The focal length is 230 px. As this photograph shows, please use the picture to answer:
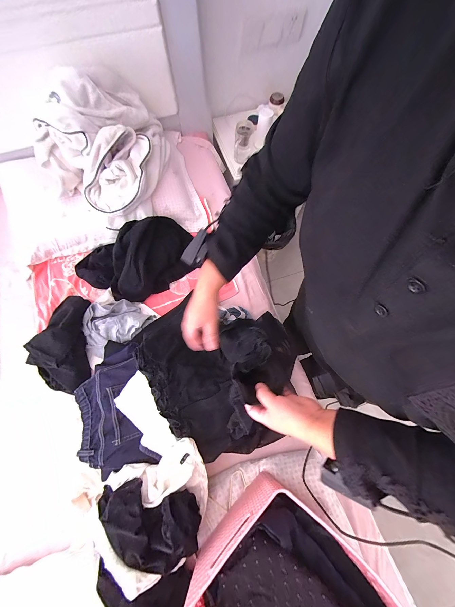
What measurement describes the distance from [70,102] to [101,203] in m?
0.285

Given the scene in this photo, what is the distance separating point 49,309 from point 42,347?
18.2cm

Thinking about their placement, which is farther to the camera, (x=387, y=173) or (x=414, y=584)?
(x=414, y=584)

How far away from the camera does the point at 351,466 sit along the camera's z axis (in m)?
0.281

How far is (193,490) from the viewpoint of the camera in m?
0.584

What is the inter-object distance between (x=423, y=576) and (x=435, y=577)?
0.044m

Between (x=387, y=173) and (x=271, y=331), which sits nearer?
(x=387, y=173)

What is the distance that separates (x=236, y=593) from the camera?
1.389 ft

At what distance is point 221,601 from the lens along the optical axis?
16.78 inches

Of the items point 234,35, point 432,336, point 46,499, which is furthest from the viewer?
point 234,35

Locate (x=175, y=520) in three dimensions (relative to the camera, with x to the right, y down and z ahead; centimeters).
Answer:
(-11.2, 46.9, 49.3)

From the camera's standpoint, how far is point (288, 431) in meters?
0.345

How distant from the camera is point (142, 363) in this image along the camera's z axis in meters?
0.566

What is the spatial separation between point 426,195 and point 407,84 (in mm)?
73

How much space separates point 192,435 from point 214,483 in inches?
8.20

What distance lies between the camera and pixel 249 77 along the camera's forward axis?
104.0 cm

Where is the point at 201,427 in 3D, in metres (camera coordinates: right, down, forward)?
(-0.064, 0.309, 0.567)

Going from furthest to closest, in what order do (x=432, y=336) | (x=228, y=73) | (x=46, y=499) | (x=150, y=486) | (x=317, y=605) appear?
(x=228, y=73) > (x=46, y=499) > (x=150, y=486) > (x=317, y=605) > (x=432, y=336)

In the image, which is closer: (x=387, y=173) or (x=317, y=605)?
(x=387, y=173)

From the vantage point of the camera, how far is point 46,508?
65.3cm

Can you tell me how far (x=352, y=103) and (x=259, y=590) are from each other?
2.405ft

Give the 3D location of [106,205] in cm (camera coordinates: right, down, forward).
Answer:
(-41.5, -33.5, 78.1)

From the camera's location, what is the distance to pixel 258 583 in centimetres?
42.1
